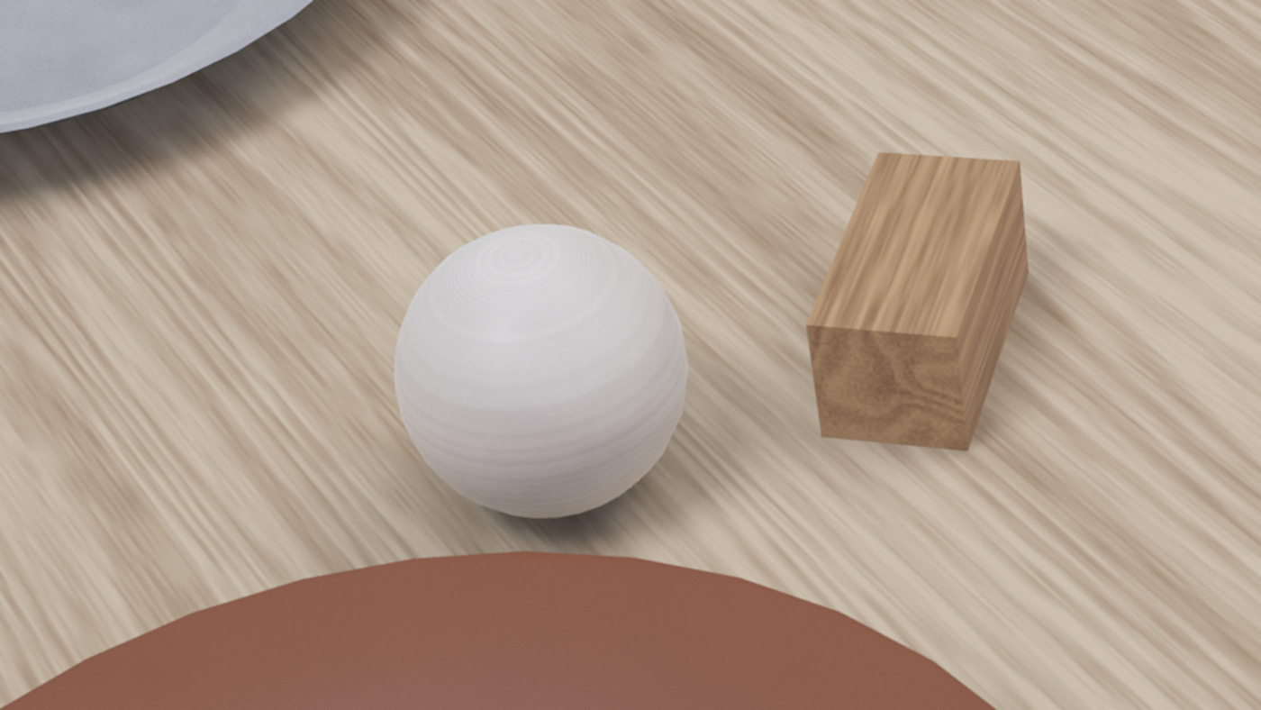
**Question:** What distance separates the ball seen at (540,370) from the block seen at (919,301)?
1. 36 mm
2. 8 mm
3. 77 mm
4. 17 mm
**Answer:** 3

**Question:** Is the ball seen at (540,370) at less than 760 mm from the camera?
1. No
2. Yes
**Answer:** 2

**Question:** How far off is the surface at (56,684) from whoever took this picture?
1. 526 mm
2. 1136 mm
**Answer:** 1

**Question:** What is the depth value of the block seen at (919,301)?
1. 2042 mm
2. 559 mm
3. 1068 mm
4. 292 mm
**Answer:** 2

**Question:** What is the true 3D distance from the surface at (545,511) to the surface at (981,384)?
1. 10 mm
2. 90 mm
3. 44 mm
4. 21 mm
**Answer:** 2

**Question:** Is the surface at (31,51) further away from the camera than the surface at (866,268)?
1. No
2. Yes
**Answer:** 2

